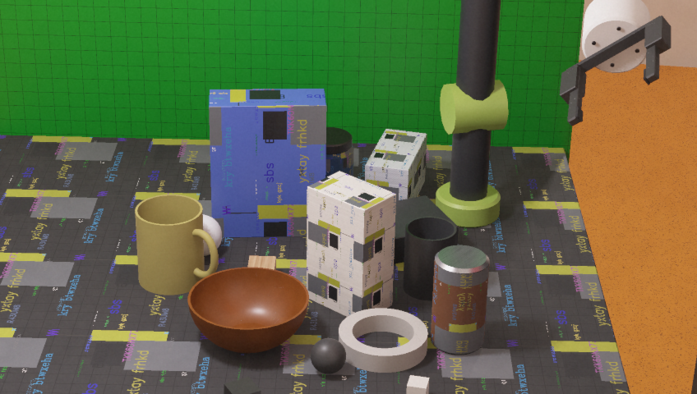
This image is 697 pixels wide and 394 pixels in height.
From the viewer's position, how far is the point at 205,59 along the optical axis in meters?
2.30

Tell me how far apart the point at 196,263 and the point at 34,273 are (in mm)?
224

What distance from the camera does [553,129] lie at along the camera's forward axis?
7.688 feet

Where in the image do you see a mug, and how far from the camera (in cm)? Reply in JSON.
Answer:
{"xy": [172, 244], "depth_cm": 189.5}

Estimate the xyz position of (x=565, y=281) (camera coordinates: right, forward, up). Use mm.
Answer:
(290, 1980, -112)

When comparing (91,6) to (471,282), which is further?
(91,6)

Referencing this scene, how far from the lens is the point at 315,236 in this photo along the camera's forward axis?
1.88 meters

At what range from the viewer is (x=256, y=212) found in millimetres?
2054

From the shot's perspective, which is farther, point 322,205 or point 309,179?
point 309,179

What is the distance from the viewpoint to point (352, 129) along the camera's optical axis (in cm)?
234.8

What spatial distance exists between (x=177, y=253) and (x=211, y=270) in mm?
50

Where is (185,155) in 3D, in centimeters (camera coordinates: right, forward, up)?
(-25.3, 230.3, 6.4)

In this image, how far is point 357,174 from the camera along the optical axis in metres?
2.26

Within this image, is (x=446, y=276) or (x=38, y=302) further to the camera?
(x=38, y=302)

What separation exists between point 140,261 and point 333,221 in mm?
270

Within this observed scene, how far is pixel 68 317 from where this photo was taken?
1.88m

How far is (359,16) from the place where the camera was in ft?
7.42

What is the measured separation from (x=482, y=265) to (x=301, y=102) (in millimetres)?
381

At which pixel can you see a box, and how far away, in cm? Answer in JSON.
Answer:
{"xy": [265, 158], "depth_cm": 201.8}
